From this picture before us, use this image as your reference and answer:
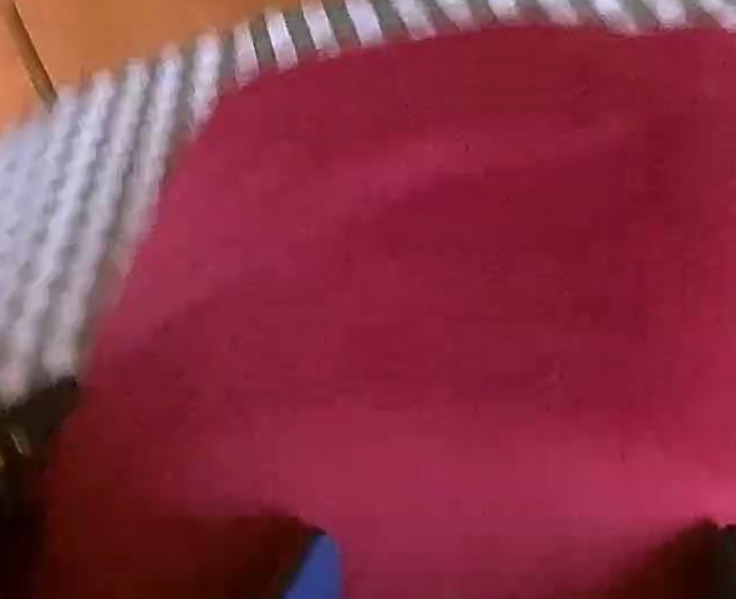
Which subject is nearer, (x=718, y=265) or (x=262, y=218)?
(x=718, y=265)

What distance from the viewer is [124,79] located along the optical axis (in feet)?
1.448

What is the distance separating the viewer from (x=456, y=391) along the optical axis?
4.73 inches

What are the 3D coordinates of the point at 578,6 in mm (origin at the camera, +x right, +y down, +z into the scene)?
(104, -157, 334)

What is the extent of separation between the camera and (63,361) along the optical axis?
25.0 centimetres

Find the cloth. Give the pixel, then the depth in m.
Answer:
(495, 335), 0.128 m

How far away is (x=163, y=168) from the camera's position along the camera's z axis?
1.077 feet

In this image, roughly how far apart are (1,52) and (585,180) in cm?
47.1

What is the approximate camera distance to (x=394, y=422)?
118 millimetres

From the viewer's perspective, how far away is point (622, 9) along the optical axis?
322 millimetres

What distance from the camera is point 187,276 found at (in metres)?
0.173

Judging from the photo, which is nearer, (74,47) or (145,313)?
(145,313)

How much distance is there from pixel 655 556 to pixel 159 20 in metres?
0.465

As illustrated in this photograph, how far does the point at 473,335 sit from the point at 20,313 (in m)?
0.233

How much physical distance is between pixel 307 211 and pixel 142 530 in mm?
87

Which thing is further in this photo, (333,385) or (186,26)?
(186,26)

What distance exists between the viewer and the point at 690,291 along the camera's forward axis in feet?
0.408

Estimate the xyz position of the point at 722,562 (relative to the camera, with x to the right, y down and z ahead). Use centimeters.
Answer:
(5.1, 3.8, 8.7)
